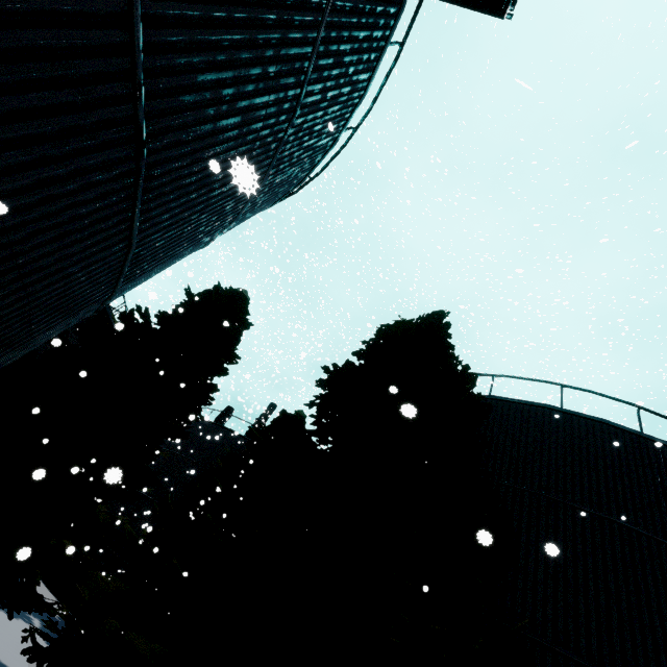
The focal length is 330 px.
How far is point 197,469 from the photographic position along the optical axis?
22.7 metres

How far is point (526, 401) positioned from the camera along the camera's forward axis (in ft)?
35.7

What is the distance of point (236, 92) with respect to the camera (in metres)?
4.09

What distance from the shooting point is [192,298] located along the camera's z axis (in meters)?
13.6

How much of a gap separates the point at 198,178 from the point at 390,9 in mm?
5006

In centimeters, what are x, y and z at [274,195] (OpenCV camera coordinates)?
(-152, -356, 860)

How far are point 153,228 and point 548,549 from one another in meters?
6.84

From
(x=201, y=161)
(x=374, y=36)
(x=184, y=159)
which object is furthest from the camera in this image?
(x=374, y=36)

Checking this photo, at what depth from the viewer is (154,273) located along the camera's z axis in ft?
23.6

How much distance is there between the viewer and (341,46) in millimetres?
5496

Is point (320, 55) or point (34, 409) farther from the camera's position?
point (34, 409)

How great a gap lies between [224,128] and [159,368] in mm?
9499

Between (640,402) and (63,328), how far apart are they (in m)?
13.3

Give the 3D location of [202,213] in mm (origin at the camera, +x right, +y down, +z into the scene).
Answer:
(-2206, -2030, 5625)

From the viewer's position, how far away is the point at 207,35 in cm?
327

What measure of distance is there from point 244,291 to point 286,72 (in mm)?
12792

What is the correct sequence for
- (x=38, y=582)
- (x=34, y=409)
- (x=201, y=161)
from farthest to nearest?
(x=38, y=582) → (x=34, y=409) → (x=201, y=161)

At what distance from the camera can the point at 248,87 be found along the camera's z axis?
423 cm

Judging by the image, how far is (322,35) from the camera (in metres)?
4.88

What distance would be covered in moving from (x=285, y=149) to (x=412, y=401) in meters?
5.32

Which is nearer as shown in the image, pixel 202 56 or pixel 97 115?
pixel 97 115

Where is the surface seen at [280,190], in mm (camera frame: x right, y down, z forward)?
(-1362, -3709, 8633)

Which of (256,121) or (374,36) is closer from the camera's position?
(256,121)
